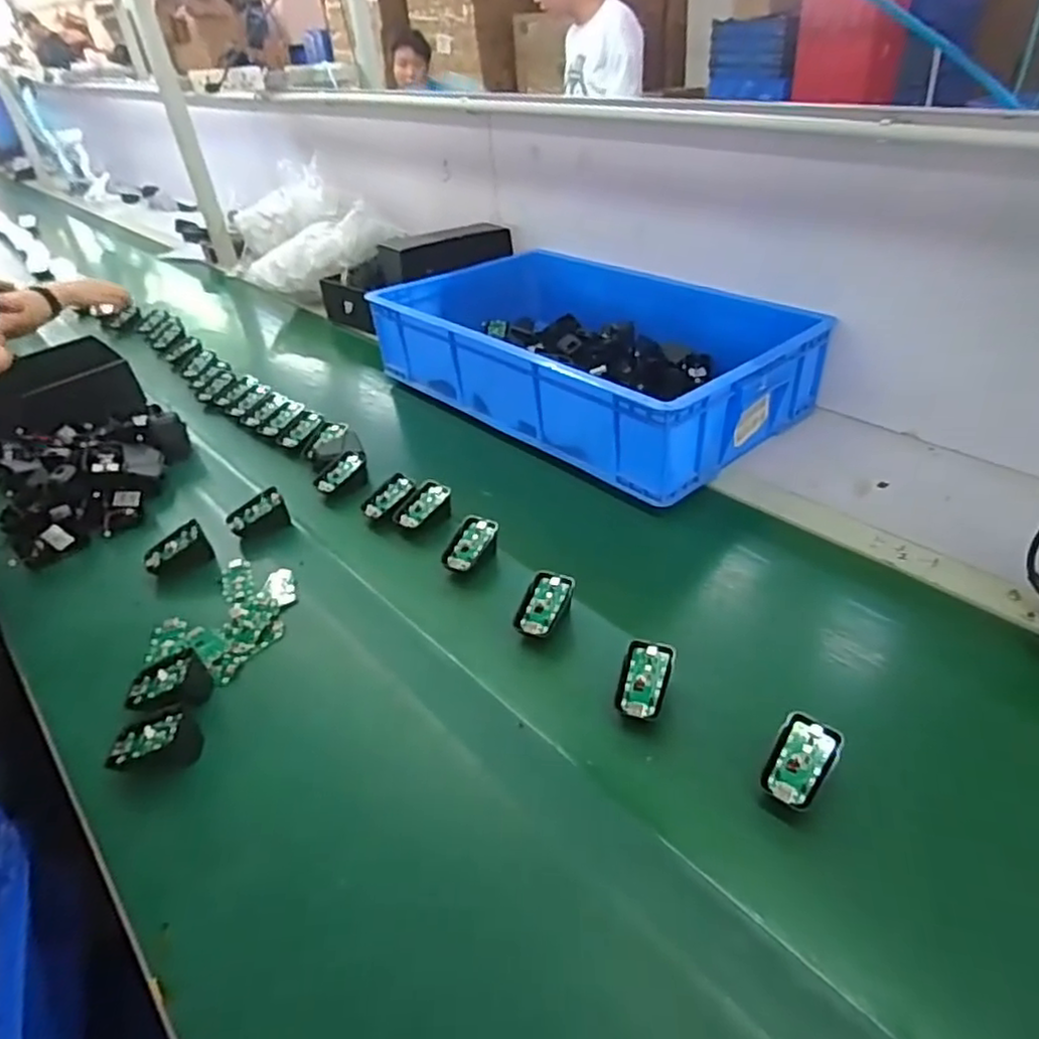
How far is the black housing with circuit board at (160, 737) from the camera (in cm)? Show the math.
Edge pixels: (110, 747), (204, 738)
Physical size ~ 8.0 cm
Size in the image = sqrt((204 - 110)**2 + (747 - 738)**2) = 94 px
Focal length ~ 670 px
Distance = focal length * physical size / size in the image = 670 * 8.0 / 94 = 57.0 cm
